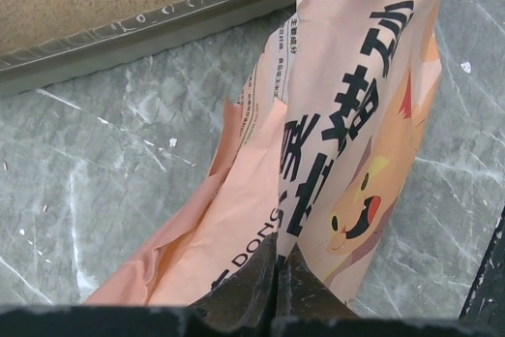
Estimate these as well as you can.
Input: What's the approach distance from the fingertips to the bag @ <325, 123>? Use a full sentence.
Output: Depth-wise, along the approach, the bag @ <325, 123> lies in front of the fingers by 2.0 cm.
Input: Does the end effector have to travel left to line up with the bag @ <325, 123>? Reply YES or NO.
Output: NO
